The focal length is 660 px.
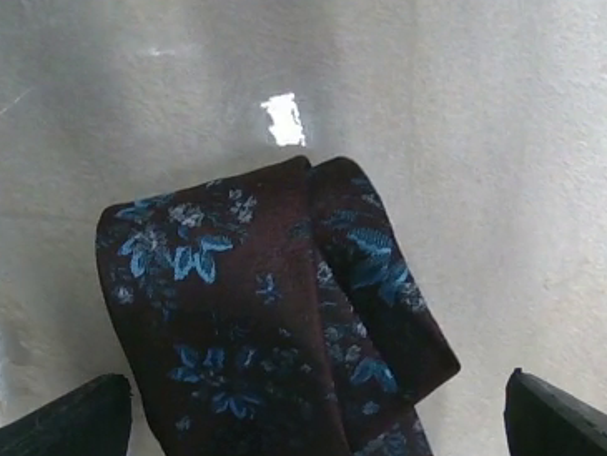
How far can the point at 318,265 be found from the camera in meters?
0.125

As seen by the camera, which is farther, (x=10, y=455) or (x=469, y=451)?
(x=469, y=451)

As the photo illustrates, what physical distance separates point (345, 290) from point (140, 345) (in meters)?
0.041

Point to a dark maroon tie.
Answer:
[258,328]

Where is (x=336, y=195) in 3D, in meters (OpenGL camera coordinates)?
(0.006, 0.006, -0.127)

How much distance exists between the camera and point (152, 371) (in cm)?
12.8

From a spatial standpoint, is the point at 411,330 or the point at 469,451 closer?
the point at 411,330

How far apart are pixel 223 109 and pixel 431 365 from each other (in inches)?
2.96

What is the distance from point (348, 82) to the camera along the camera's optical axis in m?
0.161

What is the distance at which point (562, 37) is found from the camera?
17.1 centimetres

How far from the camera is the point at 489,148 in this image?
0.565ft

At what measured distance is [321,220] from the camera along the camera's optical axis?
0.126 meters

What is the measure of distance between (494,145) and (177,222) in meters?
0.089

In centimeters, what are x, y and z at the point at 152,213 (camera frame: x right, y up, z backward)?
(-3.0, 0.3, -13.1)

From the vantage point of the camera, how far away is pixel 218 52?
0.154m

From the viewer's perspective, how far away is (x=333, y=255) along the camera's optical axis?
0.411ft

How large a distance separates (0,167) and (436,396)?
0.126 m

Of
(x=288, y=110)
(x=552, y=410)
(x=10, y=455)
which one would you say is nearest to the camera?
(x=10, y=455)
